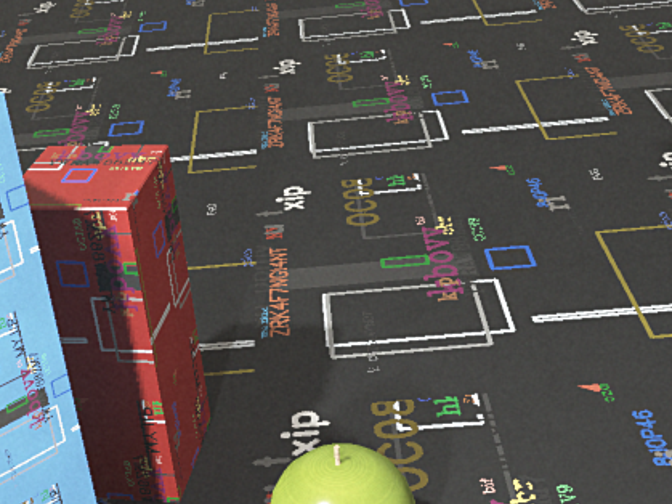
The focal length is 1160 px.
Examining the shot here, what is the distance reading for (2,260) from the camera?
0.440m

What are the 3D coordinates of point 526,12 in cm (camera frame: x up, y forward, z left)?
(27.1, 133.4, -21.5)

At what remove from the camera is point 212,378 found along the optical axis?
2.444 ft

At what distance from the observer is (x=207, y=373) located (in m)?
0.750

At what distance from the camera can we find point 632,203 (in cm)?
91.3

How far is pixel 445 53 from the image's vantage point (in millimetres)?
1237

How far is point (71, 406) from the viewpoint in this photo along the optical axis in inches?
19.16

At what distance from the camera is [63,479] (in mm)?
496

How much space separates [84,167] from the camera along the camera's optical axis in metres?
0.595

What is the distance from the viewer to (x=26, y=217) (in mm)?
442
